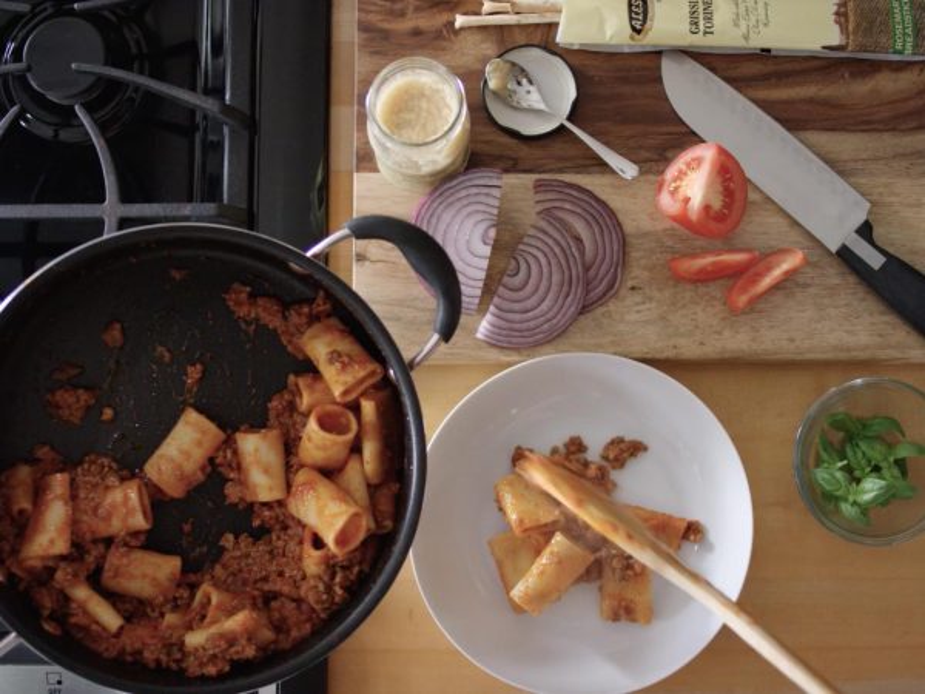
(1) Quick check: how far is the glass jar at 418,122 from the spot at pixel 597,350?
Solution: approx. 19.3 cm
(2) Quick check: how far is the spot at pixel 700,70 from the santoku knife at 791,181?
Solution: approx. 9.7 cm
(3) Quick check: how far is the metal spoon at 532,101 from the sliced red onion at 464,225?
Solution: approx. 9.6 cm
